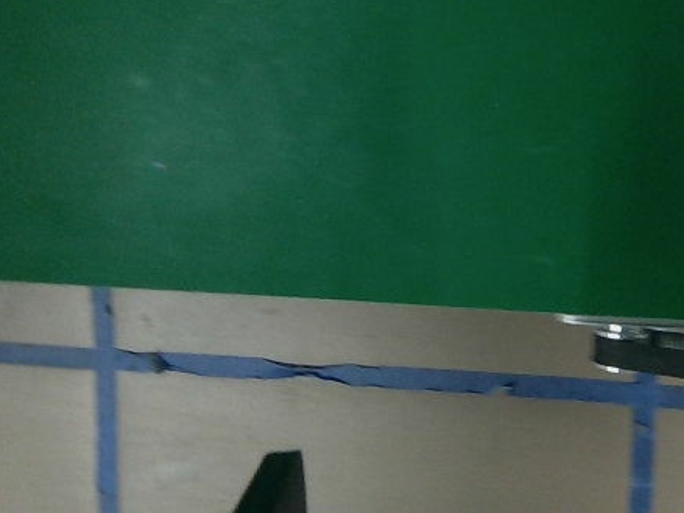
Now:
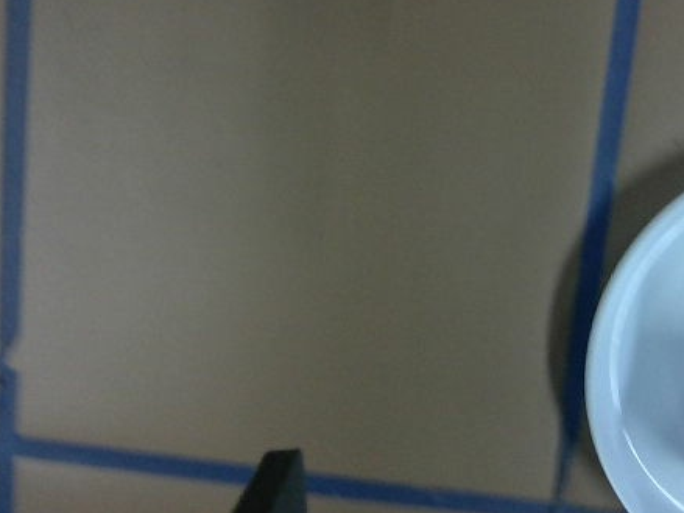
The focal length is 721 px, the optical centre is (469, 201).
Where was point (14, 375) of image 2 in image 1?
out of view
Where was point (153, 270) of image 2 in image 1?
out of view
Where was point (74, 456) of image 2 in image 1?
out of view
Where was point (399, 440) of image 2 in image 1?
out of view
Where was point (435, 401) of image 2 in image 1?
out of view
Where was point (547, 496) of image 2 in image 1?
out of view
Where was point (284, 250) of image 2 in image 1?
out of view
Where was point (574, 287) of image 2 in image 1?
out of view
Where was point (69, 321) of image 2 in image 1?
out of view
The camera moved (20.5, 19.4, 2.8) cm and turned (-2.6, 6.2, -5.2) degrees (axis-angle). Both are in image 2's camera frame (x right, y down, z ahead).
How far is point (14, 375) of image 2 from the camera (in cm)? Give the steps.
Match in image 1: out of view, so can't triangulate
Depth ~ 33.8 cm
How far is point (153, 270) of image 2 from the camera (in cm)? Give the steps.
Match in image 1: out of view, so can't triangulate
Depth ~ 32.2 cm
